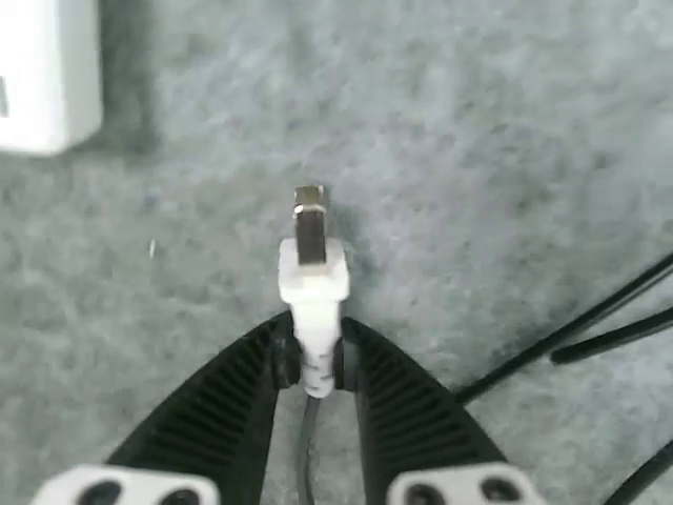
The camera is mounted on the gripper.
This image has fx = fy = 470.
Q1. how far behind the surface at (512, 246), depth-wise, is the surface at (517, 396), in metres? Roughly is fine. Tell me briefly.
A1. About 0.02 m.

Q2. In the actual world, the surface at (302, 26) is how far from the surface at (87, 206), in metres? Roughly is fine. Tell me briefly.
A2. Approximately 0.06 m.

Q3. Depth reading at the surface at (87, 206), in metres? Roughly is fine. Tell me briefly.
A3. 0.11 m from the camera.

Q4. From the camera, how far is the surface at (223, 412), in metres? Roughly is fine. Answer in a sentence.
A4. That's 0.09 m.

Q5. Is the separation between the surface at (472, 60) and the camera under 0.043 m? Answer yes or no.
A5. No.

